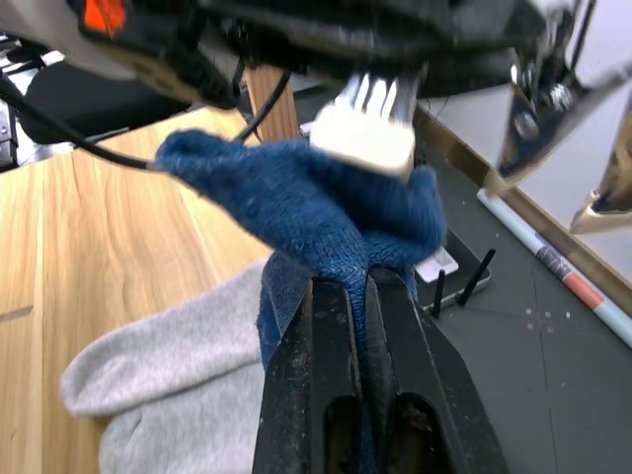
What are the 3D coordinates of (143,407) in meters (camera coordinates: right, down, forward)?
(-0.116, 0.116, 0.257)

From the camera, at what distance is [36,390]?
10.85 inches

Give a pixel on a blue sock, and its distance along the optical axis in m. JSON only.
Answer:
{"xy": [316, 212], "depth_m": 0.090}

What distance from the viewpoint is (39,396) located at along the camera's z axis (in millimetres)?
272

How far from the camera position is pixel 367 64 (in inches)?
3.36

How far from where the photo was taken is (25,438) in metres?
0.252

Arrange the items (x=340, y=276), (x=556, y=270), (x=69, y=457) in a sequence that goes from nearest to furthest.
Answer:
1. (x=340, y=276)
2. (x=69, y=457)
3. (x=556, y=270)

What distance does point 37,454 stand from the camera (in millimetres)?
244

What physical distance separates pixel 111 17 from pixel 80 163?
0.426 metres

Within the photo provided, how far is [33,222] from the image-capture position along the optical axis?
0.395 m

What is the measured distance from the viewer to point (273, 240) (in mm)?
92

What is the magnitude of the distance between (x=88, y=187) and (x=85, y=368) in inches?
9.44

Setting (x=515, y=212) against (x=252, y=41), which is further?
(x=515, y=212)

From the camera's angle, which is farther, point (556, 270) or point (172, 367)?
point (556, 270)

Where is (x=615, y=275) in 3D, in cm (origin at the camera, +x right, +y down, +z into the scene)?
(75.3, 10.0, 95.5)

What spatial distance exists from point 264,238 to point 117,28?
0.068 metres

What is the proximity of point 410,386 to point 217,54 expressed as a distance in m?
0.095

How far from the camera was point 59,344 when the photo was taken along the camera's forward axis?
0.984 feet
